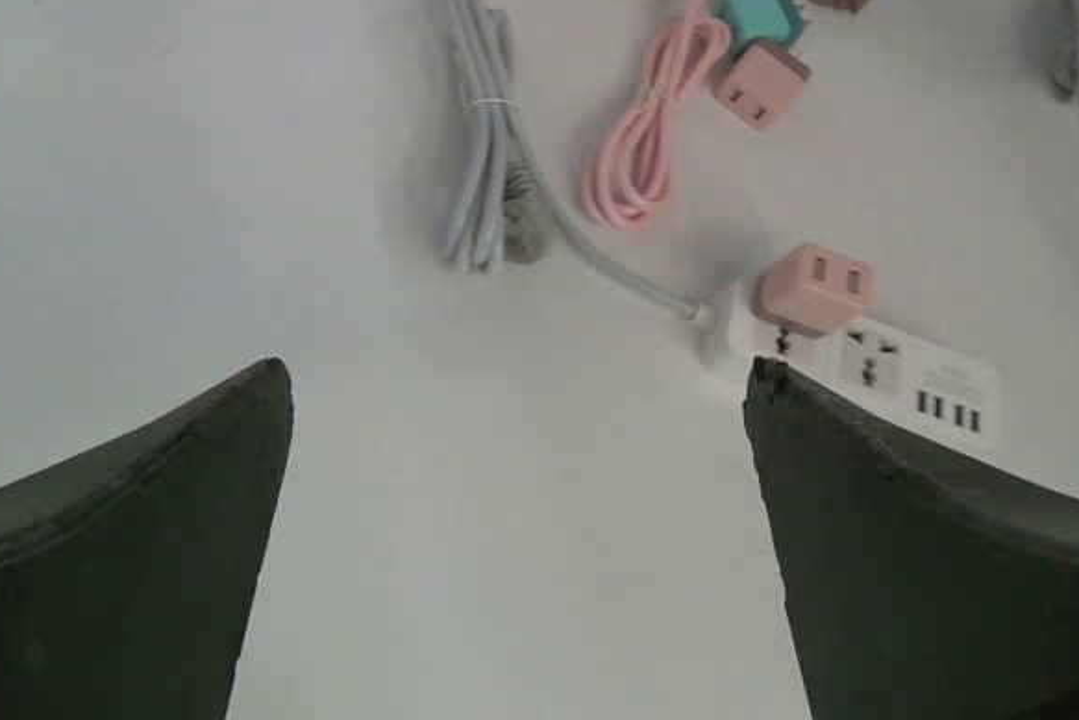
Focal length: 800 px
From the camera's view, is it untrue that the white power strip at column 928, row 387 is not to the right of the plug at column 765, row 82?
yes
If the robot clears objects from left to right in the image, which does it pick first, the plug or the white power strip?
the plug
